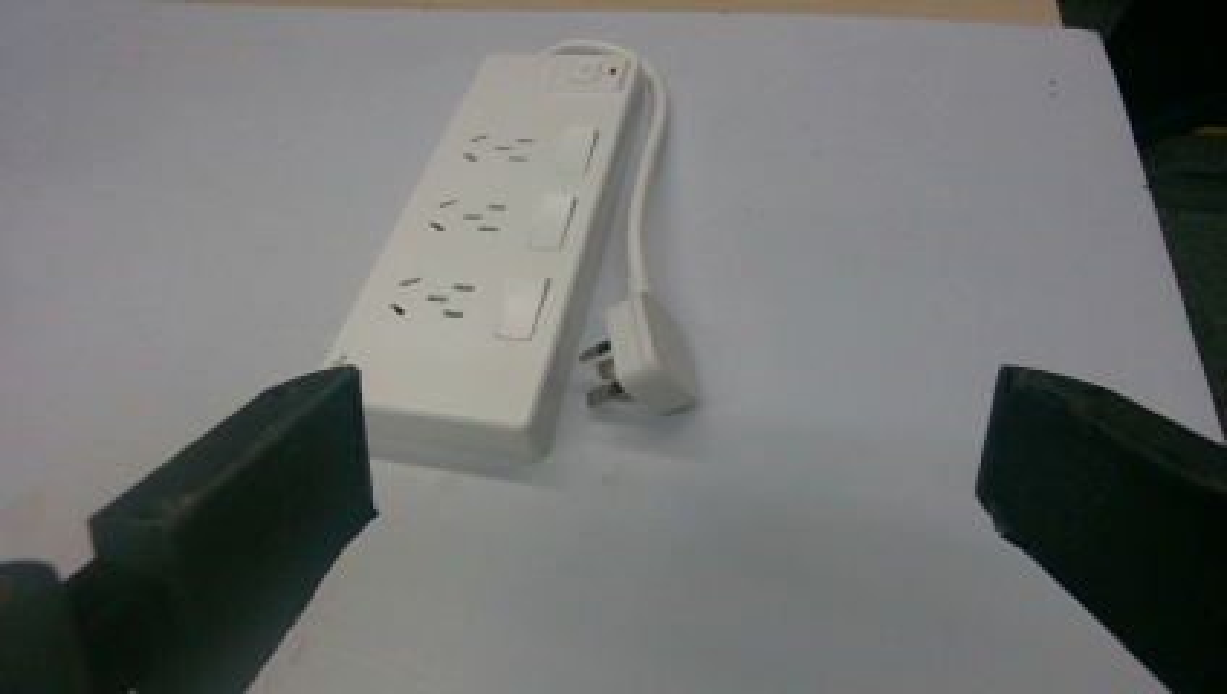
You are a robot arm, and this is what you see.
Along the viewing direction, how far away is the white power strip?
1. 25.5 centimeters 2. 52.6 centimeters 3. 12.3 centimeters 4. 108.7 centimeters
1
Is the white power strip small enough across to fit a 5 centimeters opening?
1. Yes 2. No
2
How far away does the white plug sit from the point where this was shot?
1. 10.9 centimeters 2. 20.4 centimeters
2
